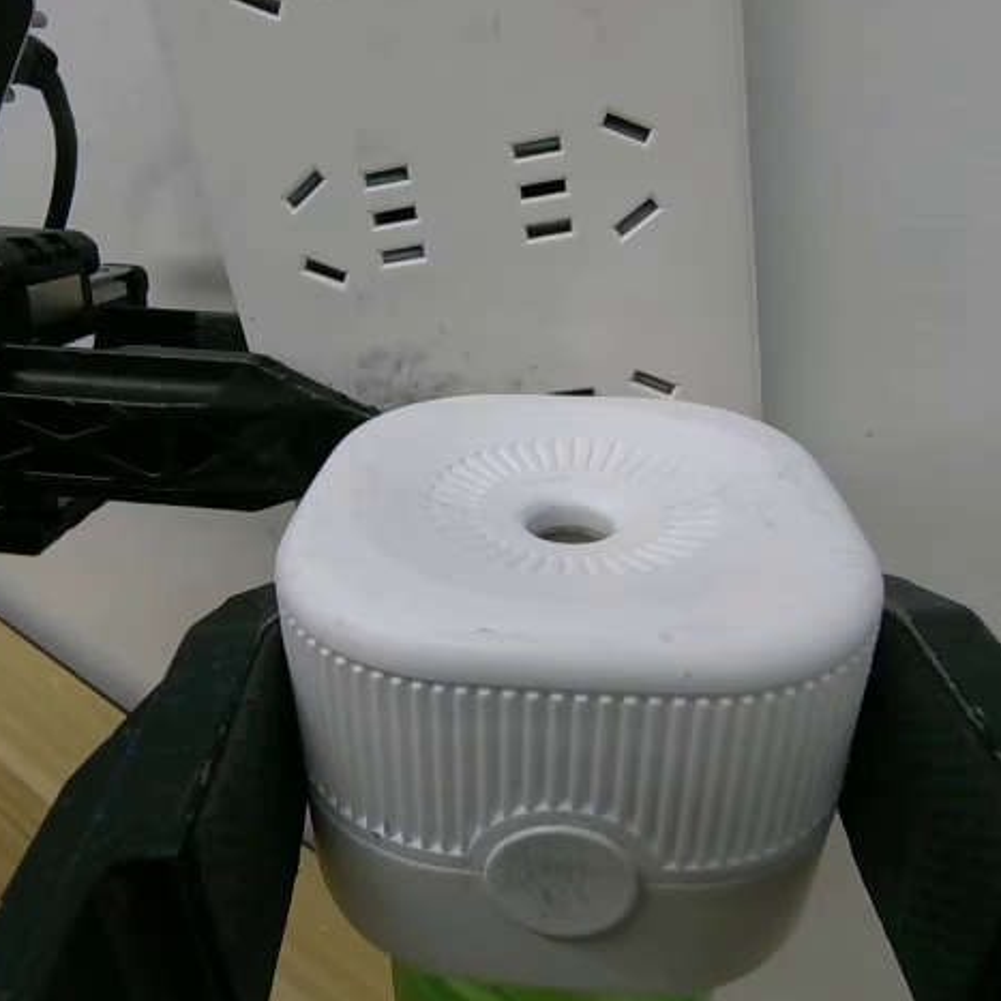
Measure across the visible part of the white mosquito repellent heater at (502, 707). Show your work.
True span ≈ 5.0 cm
Opposite edges: (296, 707), (860, 707)
Span in pixels = 860 − 296 = 564 px
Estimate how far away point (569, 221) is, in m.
0.128
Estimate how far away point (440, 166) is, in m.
0.123
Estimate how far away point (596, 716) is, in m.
0.065
